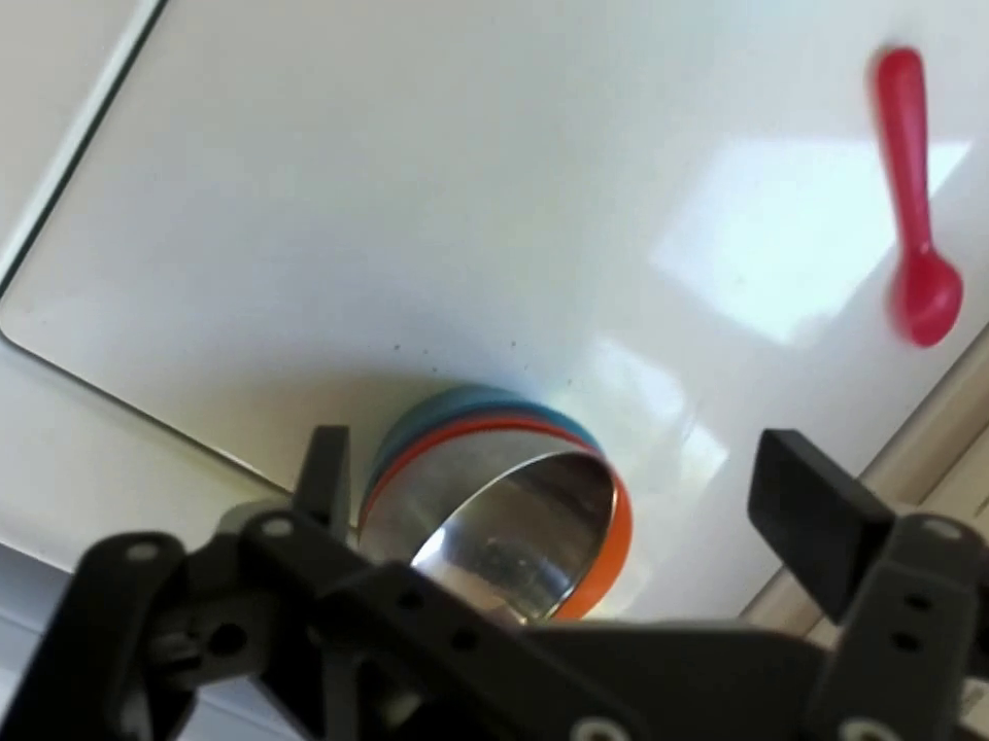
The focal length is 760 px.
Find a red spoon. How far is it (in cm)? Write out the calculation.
Position in the image: (910, 195)
Edges: (905, 46), (928, 347)
Size in the image = √((928 − 905)² + (347 − 46)²) = 302 px
Real size ≈ 15.5 cm
Distance = focal length × real size / size in the image = 760 × 15.5 / 302 = 39.0 cm
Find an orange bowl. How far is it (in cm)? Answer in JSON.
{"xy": [608, 561], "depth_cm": 36.0}
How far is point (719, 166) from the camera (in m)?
0.350
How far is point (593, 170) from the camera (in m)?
0.340
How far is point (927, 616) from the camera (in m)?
0.089
